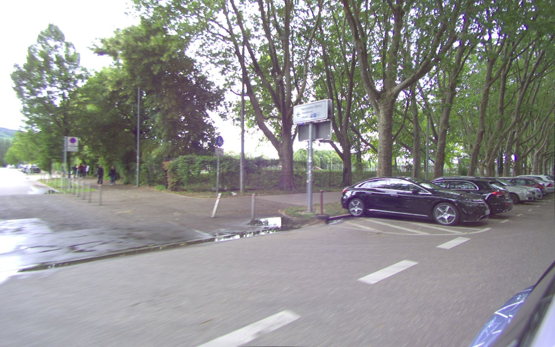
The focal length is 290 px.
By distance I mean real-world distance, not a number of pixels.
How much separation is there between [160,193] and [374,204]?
38.5ft

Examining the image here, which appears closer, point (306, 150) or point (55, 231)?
point (55, 231)

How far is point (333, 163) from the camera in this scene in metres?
24.9

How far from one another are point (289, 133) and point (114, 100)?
56.8 feet

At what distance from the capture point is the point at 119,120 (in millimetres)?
24998

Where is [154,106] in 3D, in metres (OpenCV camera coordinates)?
(-9.07, -4.64, 21.88)

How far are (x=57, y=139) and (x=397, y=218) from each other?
25.0 metres

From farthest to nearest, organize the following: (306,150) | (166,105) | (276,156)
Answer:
(306,150) > (276,156) > (166,105)

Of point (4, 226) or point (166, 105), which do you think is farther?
point (166, 105)

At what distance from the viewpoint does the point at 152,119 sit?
1968 cm

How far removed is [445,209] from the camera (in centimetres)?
883

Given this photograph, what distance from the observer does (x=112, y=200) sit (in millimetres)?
13797

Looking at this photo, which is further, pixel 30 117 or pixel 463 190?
pixel 30 117

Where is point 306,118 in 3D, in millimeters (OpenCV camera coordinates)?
(1308, -1993, 11412)

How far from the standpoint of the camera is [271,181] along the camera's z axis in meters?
22.5

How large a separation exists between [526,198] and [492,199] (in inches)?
305

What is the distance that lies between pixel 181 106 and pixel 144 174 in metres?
6.92

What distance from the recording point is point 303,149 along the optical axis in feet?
85.6

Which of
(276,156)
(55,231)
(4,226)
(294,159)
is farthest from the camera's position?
(294,159)

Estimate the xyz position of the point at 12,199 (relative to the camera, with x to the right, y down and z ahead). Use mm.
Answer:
(-12411, 1329, 13652)

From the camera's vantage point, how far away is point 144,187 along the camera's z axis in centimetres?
2074

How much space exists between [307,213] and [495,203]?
6586 millimetres

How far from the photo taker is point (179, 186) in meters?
17.7
